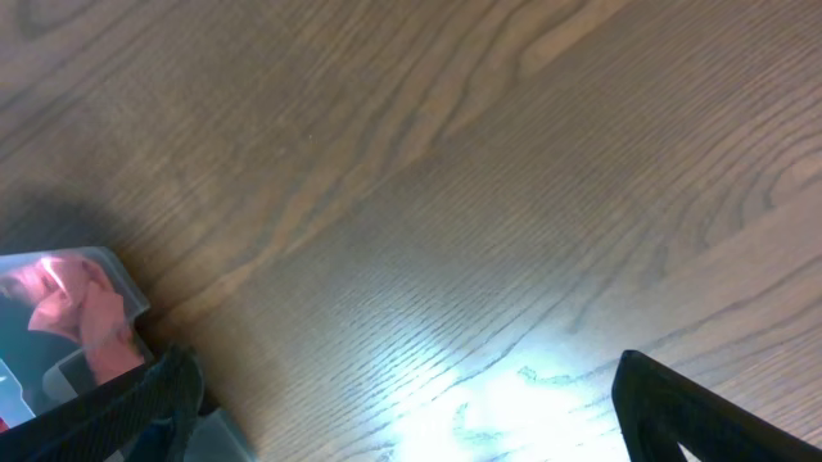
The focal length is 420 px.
Question: Left or right of the claw is the pink garment located at (61, 284)?
Answer: Left

Question: How far must I push the gripper forward so the fingertips line up with the pink garment located at (61, 284)? Give it in centimeters.
Answer: 17.0 cm

